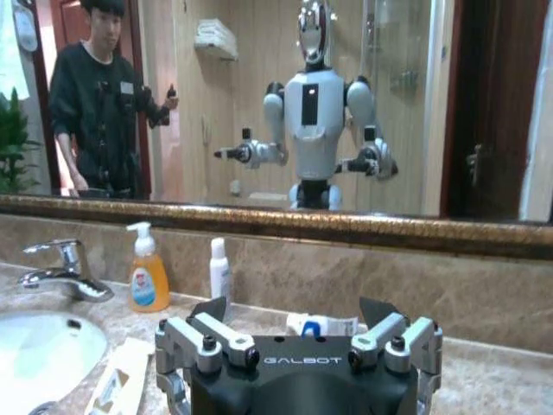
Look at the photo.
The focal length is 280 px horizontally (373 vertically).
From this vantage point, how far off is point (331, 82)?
125 cm
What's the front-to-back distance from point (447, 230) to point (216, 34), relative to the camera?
194 cm
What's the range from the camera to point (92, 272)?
79 cm
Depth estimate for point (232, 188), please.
317 cm
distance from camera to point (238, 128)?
306 cm
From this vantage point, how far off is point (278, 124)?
145 cm
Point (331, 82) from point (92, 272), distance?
105 cm
